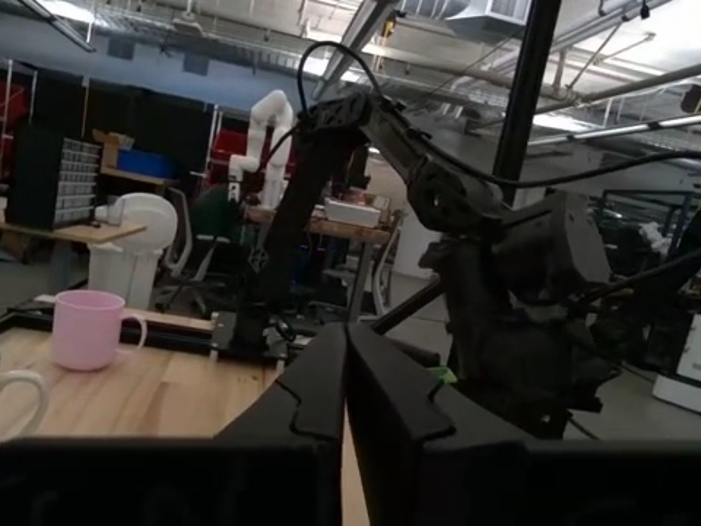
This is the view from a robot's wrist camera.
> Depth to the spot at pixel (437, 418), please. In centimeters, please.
around 6 cm
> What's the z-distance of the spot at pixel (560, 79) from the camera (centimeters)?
around 380 cm
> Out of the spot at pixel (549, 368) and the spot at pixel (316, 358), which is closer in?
the spot at pixel (316, 358)
